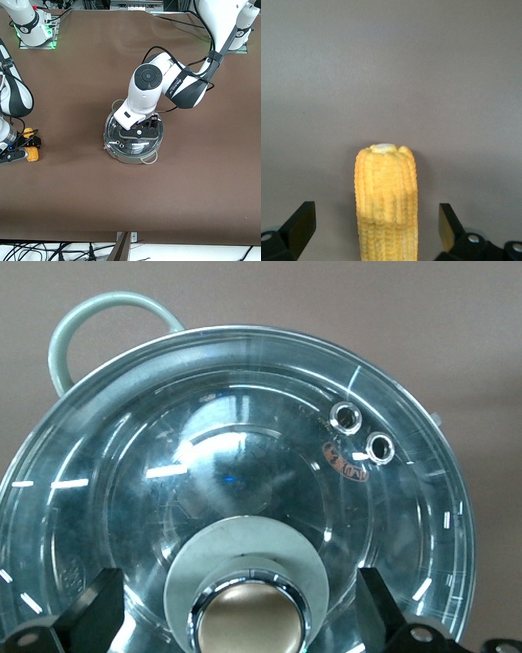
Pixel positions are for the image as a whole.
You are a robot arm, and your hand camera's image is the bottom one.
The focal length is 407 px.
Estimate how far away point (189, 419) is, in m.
0.227
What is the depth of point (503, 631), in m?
0.363
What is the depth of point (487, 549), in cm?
35.7
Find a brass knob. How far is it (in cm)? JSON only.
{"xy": [247, 630], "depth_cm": 14.6}
